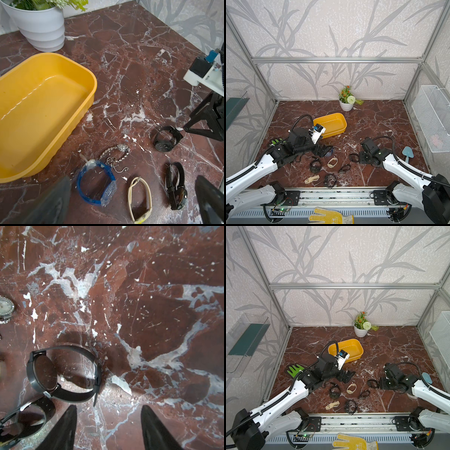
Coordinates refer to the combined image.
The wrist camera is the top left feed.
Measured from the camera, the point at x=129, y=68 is 0.421m away.
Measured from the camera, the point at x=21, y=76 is 0.313m away.
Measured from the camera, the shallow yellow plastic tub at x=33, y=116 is 0.318m away.
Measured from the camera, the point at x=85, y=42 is 0.458m away.
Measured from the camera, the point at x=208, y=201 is 0.069m away.
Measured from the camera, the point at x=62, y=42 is 0.423m away.
